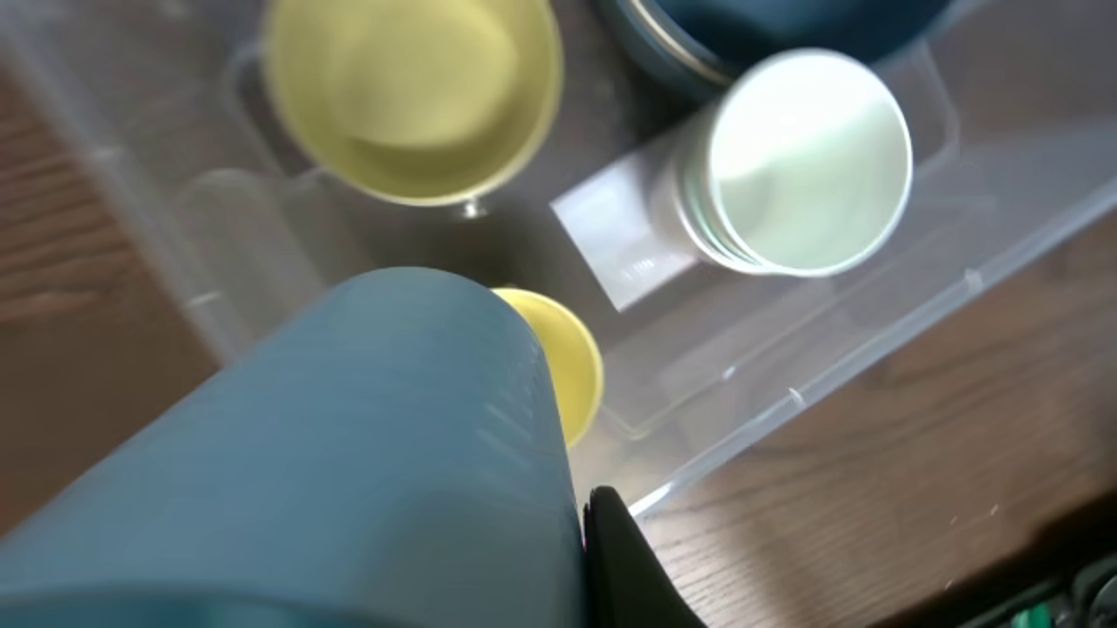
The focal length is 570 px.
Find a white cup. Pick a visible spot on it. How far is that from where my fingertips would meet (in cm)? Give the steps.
Where the fingertips would meet: at (557, 516), depth ~ 9.5 cm
White cup: at (786, 180), depth ~ 22.1 cm
Forward = object depth - fingertip depth = 22.1 - 9.5 = 12.6 cm
Right of the fingertips ~ 8.8 cm
Down from the fingertips ~ -8.7 cm
Straight-line distance = sqrt(forward**2 + right**2 + down**2) = sqrt(12.6**2 + 8.8**2 + (-8.7)**2) = 17.7 cm
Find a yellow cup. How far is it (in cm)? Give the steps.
Pixel: (564, 337)
Edge pixels: (533, 293), (593, 419)
Size in pixels = sqrt((593 - 533)**2 + (419 - 293)**2) = 140 px
True size ~ 5.6 cm
Distance from the camera = focal length * true size / size in pixels = 570 * 5.6 / 140 = 22.8 cm
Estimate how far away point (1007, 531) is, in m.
0.371
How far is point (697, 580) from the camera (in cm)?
34.6
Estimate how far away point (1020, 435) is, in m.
0.367
